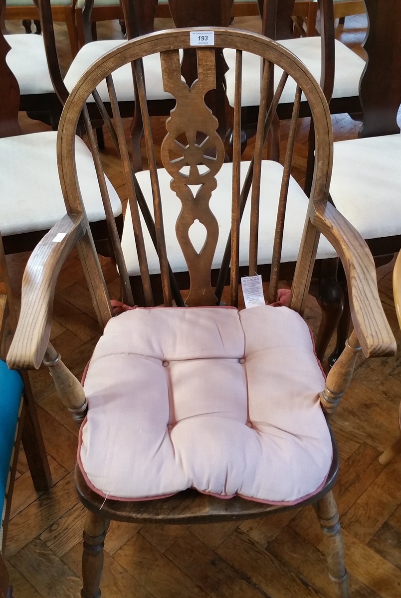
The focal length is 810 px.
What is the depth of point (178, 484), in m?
1.351
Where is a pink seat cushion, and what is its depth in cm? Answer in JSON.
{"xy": [206, 406], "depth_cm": 145.5}
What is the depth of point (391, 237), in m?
1.867
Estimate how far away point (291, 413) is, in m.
1.437
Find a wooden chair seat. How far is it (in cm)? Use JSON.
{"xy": [189, 505], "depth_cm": 136.6}
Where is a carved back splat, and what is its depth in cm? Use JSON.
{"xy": [192, 163], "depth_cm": 155.3}
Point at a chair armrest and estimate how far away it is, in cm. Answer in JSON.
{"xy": [358, 281], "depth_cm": 135.5}
